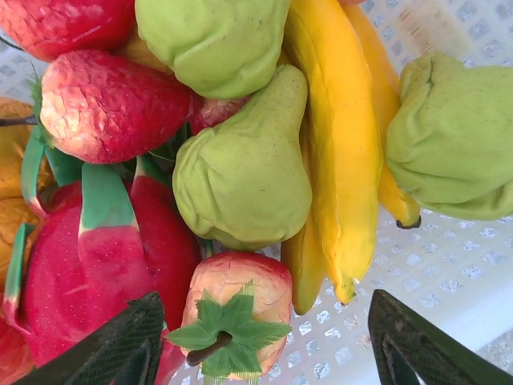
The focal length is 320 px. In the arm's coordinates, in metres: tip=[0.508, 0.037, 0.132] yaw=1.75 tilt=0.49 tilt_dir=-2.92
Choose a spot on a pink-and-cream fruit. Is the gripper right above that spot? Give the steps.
Pink-and-cream fruit: pixel (234, 330)
Going straight down, the gripper lands at: (268, 283)
Gap right in the picture ≈ -0.013 m
Gap up in the picture ≈ -0.014 m
Picture right, in the arm's axes = (cos(yaw), sin(yaw)) = (cos(1.75), sin(1.75)) = (-0.178, 0.984)
Picture up, in the arm's axes = (-sin(yaw), cos(yaw)) = (-0.984, -0.178)
Move = gap right × picture right + gap up × picture up = -0.013 × (-0.178, 0.984) + (-0.014) × (-0.984, -0.178) = (0.016, -0.010) m
New position = tip + move = (0.508, 0.037) + (0.016, -0.010) = (0.524, 0.027) m
Distance to move = √(0.016² + (-0.010)²) = 0.019 m
Lined up (within 0.02 m)? 0.019 < 0.02, so yes
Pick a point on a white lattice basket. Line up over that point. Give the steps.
White lattice basket: pixel (447, 268)
Going straight down, the gripper lands at: (268, 283)
Gap right in the picture ≈ 0.079 m
Gap up in the picture ≈ 0.002 m
Picture right, in the arm's axes = (cos(yaw), sin(yaw)) = (cos(1.75), sin(1.75)) = (-0.178, 0.984)
Picture up, in the arm's axes = (-sin(yaw), cos(yaw)) = (-0.984, -0.178)
Move = gap right × picture right + gap up × picture up = 0.079 × (-0.178, 0.984) + 0.002 × (-0.984, -0.178) = (-0.016, 0.077) m
New position = tip + move = (0.508, 0.037) + (-0.016, 0.077) = (0.492, 0.114) m
Distance to move = √((-0.016)² + 0.077²) = 0.079 m
Lined up before the move (within 0.02 m)? 0.079 ≥ 0.02, so no
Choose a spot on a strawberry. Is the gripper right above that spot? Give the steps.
Strawberry: pixel (50, 28)
Going straight down, the gripper lands at: (268, 283)
Gap right in the picture ≈ -0.094 m
Gap up in the picture ≈ 0.110 m
Picture right, in the arm's axes = (cos(yaw), sin(yaw)) = (cos(1.75), sin(1.75)) = (-0.178, 0.984)
Picture up, in the arm's axes = (-sin(yaw), cos(yaw)) = (-0.984, -0.178)
Move = gap right × picture right + gap up × picture up = -0.094 × (-0.178, 0.984) + 0.110 × (-0.984, -0.178) = (-0.092, -0.112) m
New position = tip + move = (0.508, 0.037) + (-0.092, -0.112) = (0.416, -0.075) m
Distance to move = √((-0.092)² + (-0.112)²) = 0.145 m
Lined up (within 0.02 m)? 0.145 ≥ 0.02, so no
